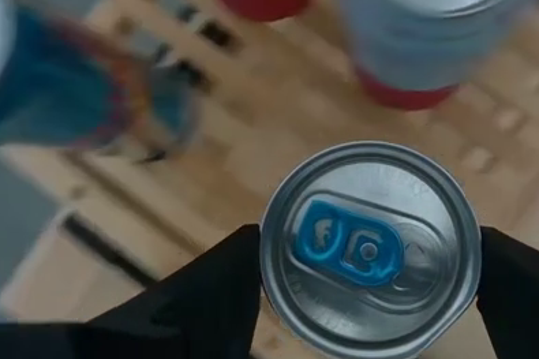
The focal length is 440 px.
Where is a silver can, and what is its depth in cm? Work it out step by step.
Position in the image: (371, 231)
Opposite edges: (290, 329), (446, 173)
Span in the image = sqrt((446 - 290)**2 + (329 - 173)**2) = 221 px
Real span ~ 5.3 cm
Depth = focal length * real span / span in the image = 440 * 5.3 / 221 = 10.6 cm
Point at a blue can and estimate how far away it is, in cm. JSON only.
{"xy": [14, 77], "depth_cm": 12.4}
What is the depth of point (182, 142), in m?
0.245
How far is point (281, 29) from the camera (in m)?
0.251
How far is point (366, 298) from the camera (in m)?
0.105
